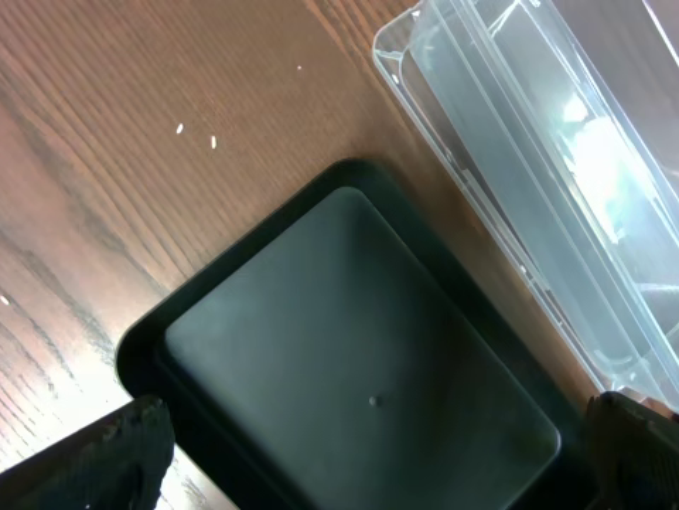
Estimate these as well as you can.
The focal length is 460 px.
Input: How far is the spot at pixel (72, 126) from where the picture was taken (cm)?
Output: 29.2
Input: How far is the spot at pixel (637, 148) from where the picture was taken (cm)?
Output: 34.1
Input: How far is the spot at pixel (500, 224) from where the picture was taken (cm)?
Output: 32.0
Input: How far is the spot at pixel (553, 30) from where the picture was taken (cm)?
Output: 33.7
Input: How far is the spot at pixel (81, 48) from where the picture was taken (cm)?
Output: 29.5
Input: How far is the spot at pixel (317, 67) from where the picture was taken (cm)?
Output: 31.3
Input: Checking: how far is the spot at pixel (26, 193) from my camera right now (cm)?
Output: 28.7
